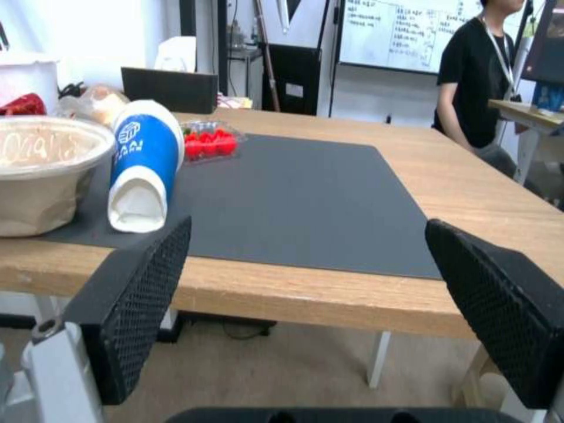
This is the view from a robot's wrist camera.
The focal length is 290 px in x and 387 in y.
1. How far are the spot at [435, 148] and the spot at [156, 116] from each other in inches? A rough figure will do. Answer in JSON.
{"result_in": 23}
2. Let me know the depth of the spot at [238, 378]. Measure in inches. A rough figure will do. Answer in JSON.
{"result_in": 42}
3. Estimate the real-world distance between the spot at [147, 210] and the spot at [53, 201]. Measure in inches. A rough figure will do. Answer in JSON.
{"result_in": 3}
4. What's the camera depth reading for the spot at [277, 61] in inches? A rough figure will do. Answer in JSON.
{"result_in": 107}
